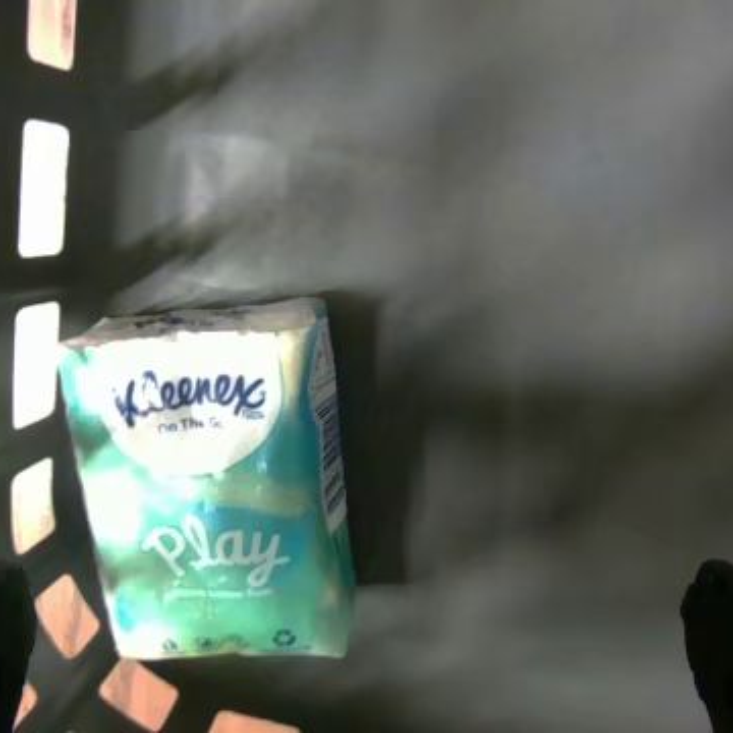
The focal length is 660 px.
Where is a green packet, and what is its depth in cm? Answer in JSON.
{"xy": [200, 398], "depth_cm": 12.8}
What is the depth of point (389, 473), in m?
0.16
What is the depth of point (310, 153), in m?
0.14
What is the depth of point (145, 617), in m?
0.14
